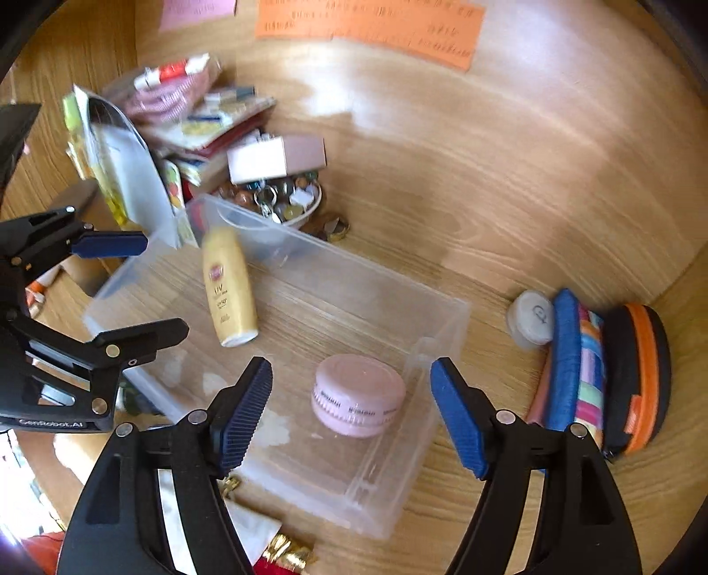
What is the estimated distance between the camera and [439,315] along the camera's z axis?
202 millimetres

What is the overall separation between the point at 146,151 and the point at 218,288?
15.1 cm

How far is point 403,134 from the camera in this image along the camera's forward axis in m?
0.216

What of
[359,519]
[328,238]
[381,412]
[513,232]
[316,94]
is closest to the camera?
[359,519]

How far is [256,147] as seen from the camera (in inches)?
8.19

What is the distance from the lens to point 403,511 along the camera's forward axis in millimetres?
164

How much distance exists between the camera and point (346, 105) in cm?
21.3

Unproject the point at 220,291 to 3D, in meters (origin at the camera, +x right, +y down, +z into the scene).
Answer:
(-0.113, -0.003, 0.220)

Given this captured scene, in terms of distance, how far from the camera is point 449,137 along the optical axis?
0.654ft

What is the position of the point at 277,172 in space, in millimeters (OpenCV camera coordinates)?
(-63, -106, 215)

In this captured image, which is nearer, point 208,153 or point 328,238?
point 208,153

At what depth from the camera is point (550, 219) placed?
205 mm

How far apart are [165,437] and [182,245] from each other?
0.280m

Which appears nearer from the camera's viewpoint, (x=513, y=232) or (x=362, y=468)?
(x=362, y=468)

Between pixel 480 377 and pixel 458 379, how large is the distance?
178 mm

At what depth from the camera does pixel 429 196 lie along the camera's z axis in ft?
0.832

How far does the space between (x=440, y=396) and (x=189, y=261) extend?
0.287 metres

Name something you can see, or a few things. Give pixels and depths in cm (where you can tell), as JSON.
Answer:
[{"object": "pink round case", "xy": [358, 396], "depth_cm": 16.2}, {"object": "clear bin", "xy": [447, 327]}]
